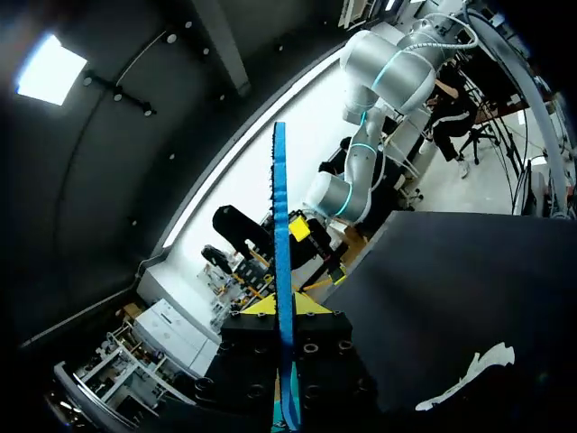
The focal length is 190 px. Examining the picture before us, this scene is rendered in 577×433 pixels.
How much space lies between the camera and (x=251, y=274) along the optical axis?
282.3cm

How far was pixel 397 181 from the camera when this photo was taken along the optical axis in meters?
2.057

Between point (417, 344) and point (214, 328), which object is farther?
point (214, 328)

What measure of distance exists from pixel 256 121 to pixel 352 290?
110.89 inches

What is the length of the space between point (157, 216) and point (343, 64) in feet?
12.014

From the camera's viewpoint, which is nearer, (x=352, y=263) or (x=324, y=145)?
(x=352, y=263)

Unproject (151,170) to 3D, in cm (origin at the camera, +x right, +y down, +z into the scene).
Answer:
(-221.2, -82.3, 247.5)

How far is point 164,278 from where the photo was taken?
119.58 inches

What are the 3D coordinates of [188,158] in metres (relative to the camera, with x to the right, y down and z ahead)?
(-1.670, -1.071, 2.820)

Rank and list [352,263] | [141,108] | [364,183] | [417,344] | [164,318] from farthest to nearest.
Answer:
[164,318] → [141,108] → [352,263] → [364,183] → [417,344]

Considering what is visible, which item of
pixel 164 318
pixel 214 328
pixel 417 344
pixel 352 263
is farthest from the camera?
pixel 214 328

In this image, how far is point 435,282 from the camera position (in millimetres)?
387

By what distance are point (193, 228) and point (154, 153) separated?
1602 mm

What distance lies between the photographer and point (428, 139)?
1.580 m

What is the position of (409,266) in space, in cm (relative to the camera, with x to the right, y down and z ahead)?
(42.0, 15.5, 54.1)

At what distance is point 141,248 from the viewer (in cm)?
297.8

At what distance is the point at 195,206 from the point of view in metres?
2.993

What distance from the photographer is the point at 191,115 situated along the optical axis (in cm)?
237.7

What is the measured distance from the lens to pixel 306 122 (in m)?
3.058

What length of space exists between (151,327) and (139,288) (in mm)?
1276

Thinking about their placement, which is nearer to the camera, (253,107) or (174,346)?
(174,346)

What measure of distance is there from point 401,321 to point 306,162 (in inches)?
117.67

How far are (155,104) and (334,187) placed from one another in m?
2.471
